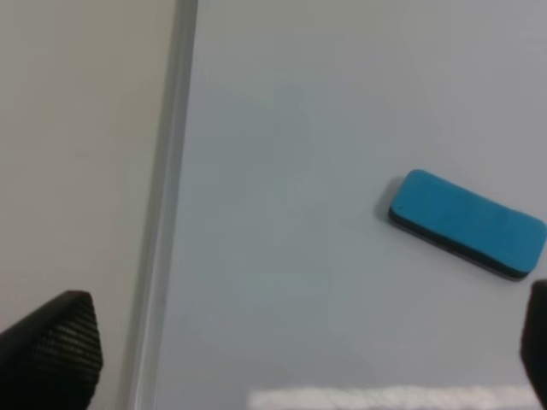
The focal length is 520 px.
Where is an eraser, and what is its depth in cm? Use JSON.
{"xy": [467, 224], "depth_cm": 40.1}
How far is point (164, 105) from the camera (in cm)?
49.5
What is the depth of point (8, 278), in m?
0.396
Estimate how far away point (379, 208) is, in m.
0.442
